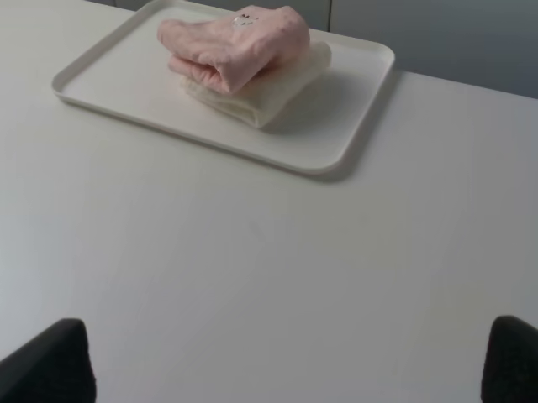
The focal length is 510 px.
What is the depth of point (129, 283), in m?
0.438
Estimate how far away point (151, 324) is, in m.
0.413
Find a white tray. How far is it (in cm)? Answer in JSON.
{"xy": [122, 79], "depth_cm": 62.5}
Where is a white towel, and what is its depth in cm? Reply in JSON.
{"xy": [264, 96], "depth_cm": 56.5}
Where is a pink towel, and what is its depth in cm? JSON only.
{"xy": [221, 52], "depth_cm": 54.1}
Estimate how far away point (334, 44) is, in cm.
68.4
